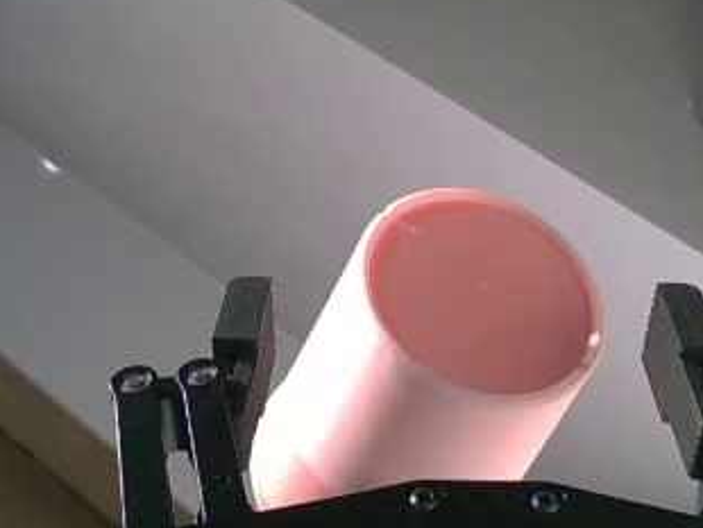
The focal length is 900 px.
Question: Find the cup and give the pixel. If it isn't there, say NOT_FOUND.
Answer: <445, 370>

